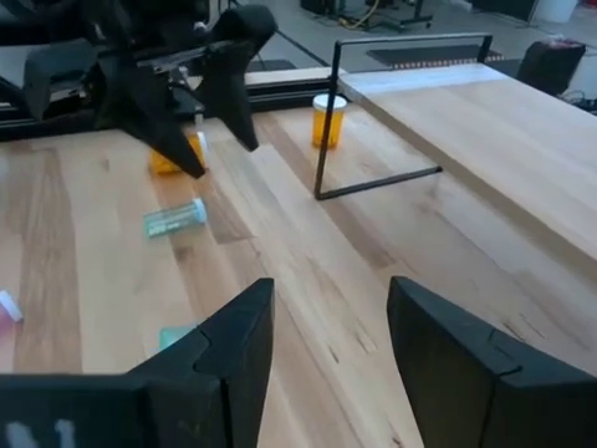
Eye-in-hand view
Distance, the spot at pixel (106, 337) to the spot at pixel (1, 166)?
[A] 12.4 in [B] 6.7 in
[A]
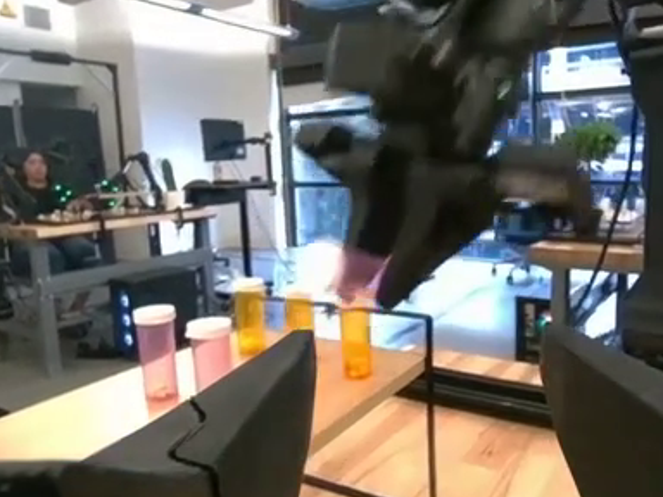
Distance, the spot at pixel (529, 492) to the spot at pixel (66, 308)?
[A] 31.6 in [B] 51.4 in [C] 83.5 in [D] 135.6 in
[D]
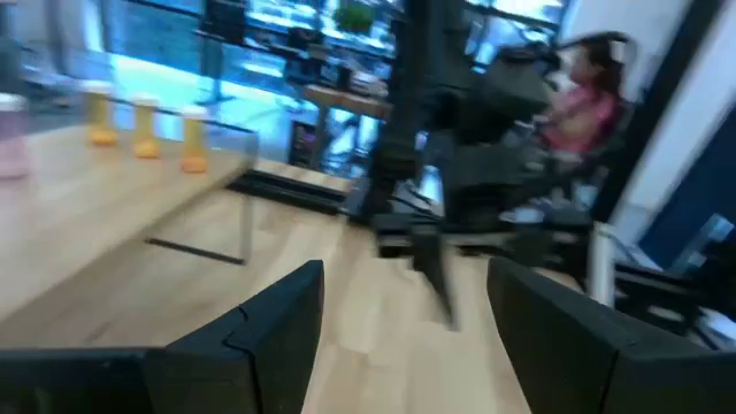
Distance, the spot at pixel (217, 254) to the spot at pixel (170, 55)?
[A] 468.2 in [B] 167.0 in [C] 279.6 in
[B]
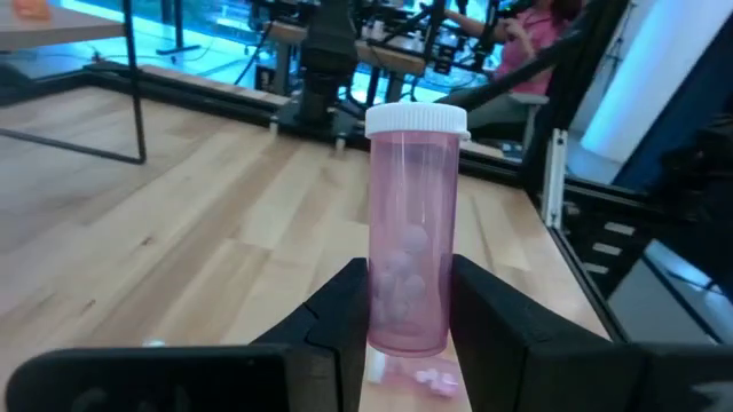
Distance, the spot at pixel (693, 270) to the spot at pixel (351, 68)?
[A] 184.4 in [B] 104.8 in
[B]
